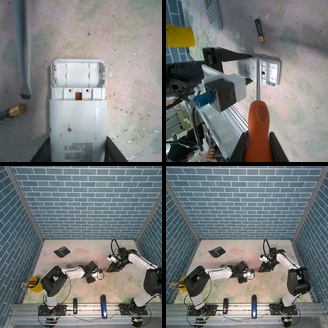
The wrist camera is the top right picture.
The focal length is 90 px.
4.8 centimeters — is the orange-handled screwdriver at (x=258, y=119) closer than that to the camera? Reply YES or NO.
NO
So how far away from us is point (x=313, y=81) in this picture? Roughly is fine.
~14 centimeters
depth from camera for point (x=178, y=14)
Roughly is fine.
~59 centimeters
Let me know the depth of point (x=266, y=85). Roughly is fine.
~22 centimeters
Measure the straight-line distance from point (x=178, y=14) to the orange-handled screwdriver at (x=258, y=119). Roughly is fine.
~76 centimeters
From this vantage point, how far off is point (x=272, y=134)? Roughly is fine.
~8 centimeters
